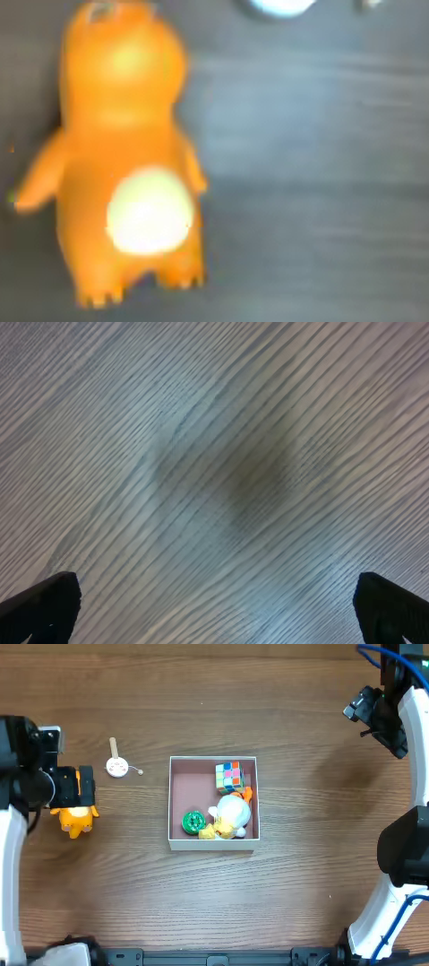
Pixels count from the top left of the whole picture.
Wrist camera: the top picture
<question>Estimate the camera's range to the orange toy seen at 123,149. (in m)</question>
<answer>Estimated at 0.216 meters.</answer>
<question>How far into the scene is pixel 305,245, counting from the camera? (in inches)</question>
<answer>Approximately 11.5 inches.</answer>
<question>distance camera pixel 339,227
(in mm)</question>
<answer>Its depth is about 292 millimeters.</answer>
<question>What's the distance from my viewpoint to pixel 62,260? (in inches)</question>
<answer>11.1 inches.</answer>
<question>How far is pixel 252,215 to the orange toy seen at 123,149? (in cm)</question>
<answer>10.0 centimeters</answer>
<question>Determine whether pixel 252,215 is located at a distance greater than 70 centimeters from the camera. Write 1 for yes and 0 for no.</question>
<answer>0</answer>
